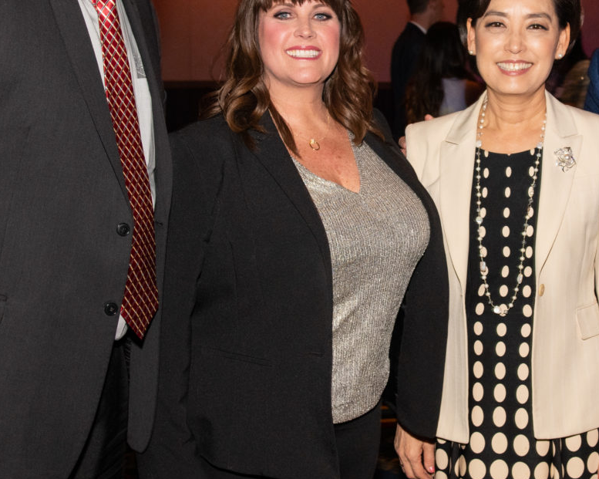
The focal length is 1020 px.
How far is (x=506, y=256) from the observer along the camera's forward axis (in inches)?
84.5

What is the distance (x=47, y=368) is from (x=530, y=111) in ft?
3.70

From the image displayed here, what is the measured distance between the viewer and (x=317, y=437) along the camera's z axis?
2.03m

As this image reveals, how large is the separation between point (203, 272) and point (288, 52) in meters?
0.49

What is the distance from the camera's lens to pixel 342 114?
7.50ft

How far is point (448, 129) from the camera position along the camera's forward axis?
2.28 metres

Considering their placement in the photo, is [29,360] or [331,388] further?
[331,388]

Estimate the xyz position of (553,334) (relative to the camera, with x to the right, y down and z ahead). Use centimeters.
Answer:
(52, 20, 210)

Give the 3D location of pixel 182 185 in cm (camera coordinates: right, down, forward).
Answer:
(-22, -10, 198)

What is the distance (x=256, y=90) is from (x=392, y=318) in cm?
56

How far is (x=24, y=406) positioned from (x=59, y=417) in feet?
0.22

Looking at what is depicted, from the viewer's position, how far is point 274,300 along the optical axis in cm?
201

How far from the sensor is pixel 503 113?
2207 millimetres

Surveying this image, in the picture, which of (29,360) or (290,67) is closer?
(29,360)

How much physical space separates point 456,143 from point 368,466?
0.72 metres

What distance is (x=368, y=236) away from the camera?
2069mm

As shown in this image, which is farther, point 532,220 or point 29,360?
point 532,220

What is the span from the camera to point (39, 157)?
1698 mm

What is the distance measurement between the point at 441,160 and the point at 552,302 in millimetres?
399

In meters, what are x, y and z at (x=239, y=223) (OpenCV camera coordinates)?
(-0.12, -0.03, 2.01)

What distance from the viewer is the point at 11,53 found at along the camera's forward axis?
1.67m
